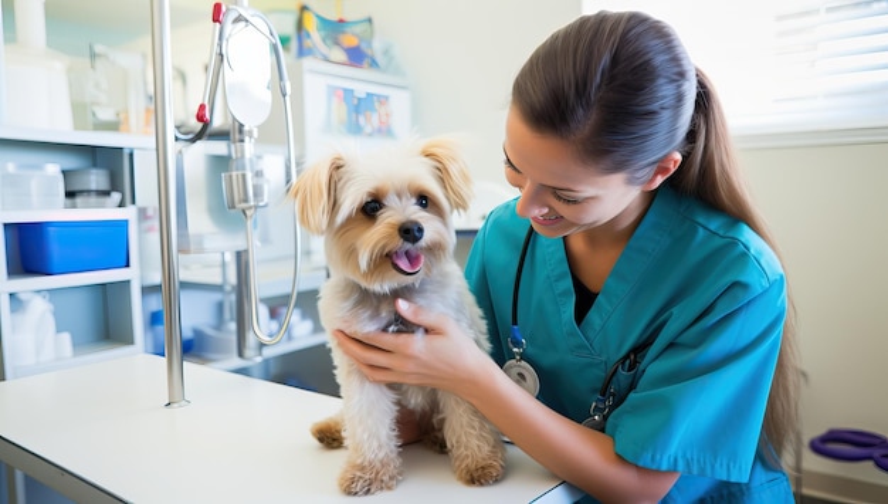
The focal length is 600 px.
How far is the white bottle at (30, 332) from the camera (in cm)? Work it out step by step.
Opposite edges: (31, 291), (36, 363)
Real size: about 18.8 cm
Size in the image = sqrt((36 - 31)^2 + (363 - 291)^2) = 72 px
Depth = focal length * real size / size in the image = 600 * 18.8 / 72 = 156.7 cm
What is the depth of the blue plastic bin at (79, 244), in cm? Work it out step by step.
Opposite edges: (18, 249), (128, 246)
Real size: about 29.7 cm
Size in the image = sqrt((128 - 18)^2 + (249 - 246)^2) = 110 px
Depth = focal length * real size / size in the image = 600 * 29.7 / 110 = 162.0 cm
